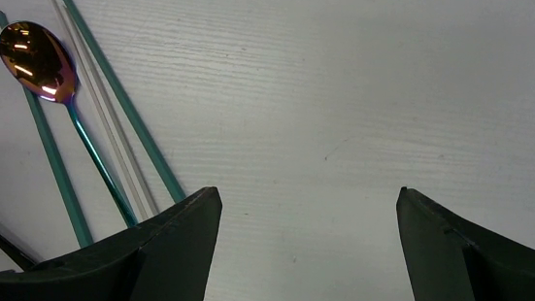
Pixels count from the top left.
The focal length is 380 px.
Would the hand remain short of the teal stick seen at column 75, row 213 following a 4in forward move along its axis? Nope
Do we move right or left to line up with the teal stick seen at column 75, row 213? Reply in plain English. My answer: left.
